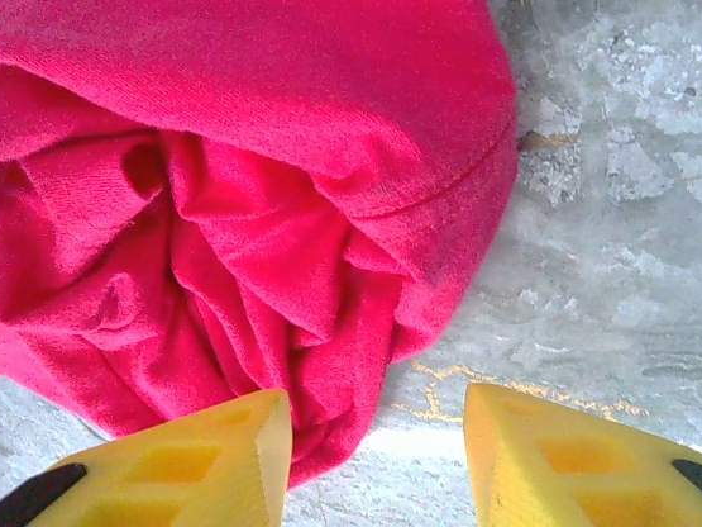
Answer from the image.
the t-shirt located at <243, 171> camera range: 13.1cm
the t-shirt located at <243, 171> sideways distance from gripper: 3.5cm to the left
